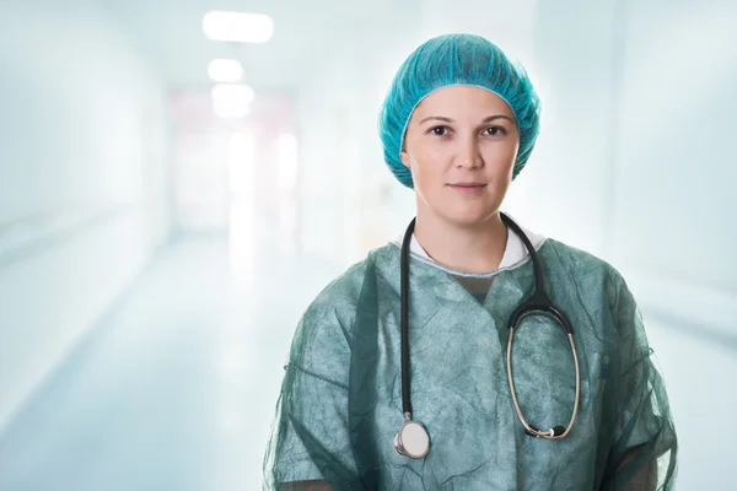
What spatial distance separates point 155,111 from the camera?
2959mm

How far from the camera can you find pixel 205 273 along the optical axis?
2.93 metres

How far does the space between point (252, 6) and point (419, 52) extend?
1.82 m

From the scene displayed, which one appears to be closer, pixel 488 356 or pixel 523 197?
pixel 488 356

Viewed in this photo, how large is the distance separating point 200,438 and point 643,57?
184cm

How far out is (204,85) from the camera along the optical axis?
2.72 meters

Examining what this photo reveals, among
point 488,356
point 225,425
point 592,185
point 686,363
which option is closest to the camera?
point 488,356

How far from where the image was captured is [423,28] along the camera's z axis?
8.30ft

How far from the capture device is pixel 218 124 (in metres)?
2.67

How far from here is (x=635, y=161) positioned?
1672 mm

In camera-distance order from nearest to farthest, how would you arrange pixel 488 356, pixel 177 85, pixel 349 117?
pixel 488 356
pixel 177 85
pixel 349 117

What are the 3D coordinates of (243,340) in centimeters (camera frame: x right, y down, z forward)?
(-57, 44, 279)

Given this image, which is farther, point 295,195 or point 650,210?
point 295,195

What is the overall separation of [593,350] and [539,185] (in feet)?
4.30

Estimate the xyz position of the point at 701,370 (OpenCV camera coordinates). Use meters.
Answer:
(0.81, 0.30, 1.48)

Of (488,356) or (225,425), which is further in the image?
(225,425)

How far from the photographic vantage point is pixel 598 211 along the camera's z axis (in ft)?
5.99

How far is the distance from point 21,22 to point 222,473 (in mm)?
1776

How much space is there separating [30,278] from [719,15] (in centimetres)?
250

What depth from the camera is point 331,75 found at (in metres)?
3.64

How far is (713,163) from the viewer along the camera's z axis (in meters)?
1.40

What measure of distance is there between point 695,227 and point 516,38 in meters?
0.93

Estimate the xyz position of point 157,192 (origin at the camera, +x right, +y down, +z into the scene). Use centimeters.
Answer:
(-114, -29, 328)
